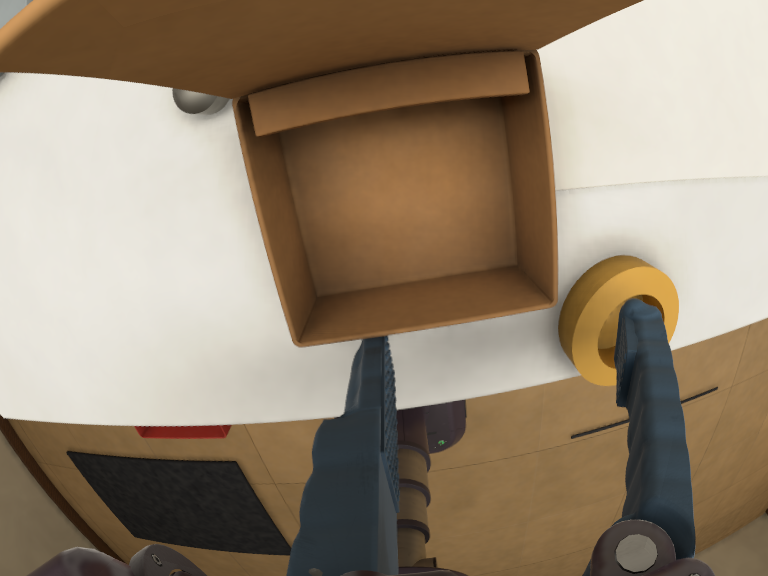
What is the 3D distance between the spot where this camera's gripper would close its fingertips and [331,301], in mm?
48

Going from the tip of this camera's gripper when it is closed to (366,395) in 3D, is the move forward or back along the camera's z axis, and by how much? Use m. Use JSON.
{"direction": "back", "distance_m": 0.062}

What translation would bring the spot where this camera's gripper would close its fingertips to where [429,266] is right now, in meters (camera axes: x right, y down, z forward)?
(0.023, -0.046, 0.025)

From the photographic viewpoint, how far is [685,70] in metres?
0.172

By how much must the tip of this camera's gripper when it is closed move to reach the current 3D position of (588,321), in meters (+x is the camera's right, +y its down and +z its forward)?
(0.123, -0.013, 0.014)

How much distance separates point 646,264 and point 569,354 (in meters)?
0.079

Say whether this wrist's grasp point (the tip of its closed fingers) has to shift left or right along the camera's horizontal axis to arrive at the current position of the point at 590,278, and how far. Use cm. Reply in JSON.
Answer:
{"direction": "right", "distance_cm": 12.8}

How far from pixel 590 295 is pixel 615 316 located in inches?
2.08

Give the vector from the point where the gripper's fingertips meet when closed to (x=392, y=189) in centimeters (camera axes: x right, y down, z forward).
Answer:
(0.1, -8.8, 0.8)

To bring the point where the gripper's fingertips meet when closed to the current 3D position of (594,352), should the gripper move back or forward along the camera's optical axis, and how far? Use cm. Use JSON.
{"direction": "forward", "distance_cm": 2.1}

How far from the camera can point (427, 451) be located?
0.929m

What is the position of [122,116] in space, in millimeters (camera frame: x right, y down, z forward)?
(-168, -110, 190)

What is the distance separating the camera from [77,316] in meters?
0.245

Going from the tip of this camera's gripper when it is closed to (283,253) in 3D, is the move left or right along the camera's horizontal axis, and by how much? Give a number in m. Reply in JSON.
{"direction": "left", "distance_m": 0.052}

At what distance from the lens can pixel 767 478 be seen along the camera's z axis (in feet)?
6.198

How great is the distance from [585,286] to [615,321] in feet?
0.173

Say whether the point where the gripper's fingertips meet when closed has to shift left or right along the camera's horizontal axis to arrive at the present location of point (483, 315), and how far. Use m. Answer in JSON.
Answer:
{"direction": "right", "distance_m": 0.043}

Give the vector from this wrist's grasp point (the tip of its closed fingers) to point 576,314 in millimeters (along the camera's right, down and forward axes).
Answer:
(116, -17, 19)

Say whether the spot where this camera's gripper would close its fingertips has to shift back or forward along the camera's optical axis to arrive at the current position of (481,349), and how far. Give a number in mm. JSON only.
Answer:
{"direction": "forward", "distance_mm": 50}

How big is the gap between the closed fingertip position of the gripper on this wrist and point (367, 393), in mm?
62
